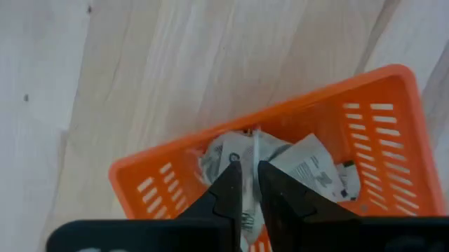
| the thin sachet at pixel (253, 151) separation from fingertips | 1.4 inches |
